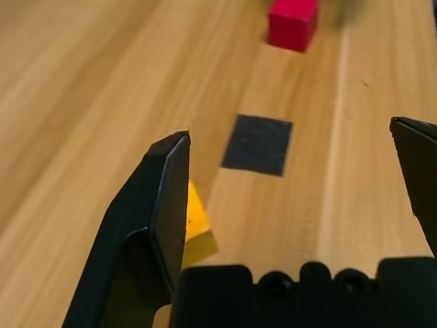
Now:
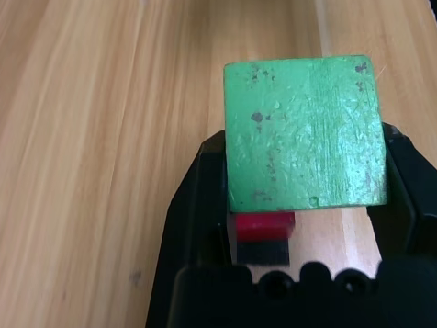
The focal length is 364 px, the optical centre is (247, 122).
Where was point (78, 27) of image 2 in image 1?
[173, 20]
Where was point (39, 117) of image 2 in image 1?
[135, 66]
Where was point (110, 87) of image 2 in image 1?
[185, 56]
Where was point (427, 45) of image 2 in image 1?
[426, 59]
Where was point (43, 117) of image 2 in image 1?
[138, 66]
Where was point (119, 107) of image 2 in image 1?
[188, 68]
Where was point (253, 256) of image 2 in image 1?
[255, 164]
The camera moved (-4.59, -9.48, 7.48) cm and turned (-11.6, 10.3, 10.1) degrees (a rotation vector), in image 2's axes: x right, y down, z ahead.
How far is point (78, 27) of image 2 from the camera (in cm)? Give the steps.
Match in image 1: (173, 20)
Lens distortion: small
Corrected for the turn = (173, 20) rotated by (11.6, -10.3, -10.1) degrees = (65, -51)
Parallax in y = -51 - 27 = -78 px
Pixels from centre = -51 - 122 = -173 px
Depth = (focal length · move down - pixels from centre · move ahead) / parallax = (364 · (-9.48) - (-173) · 7.48) / (-78) = (-3450.72 - (-1294.04)) / (-78) = -2156.68 / (-78) = 27.6 cm
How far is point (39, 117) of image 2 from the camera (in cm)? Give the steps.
Match in image 1: (135, 66)
Lens distortion: small
Corrected for the turn = (135, 66) rotated by (11.6, -10.3, -10.1) degrees = (34, 9)
Parallax in y = 9 - 117 = -108 px
Pixels from centre = 9 - 122 = -113 px
Depth = (focal length · move down - pixels from centre · move ahead) / parallax = (364 · (-9.48) - (-113) · 7.48) / (-108) = (-3450.72 - (-845.24)) / (-108) = -2605.48 / (-108) = 24.1 cm
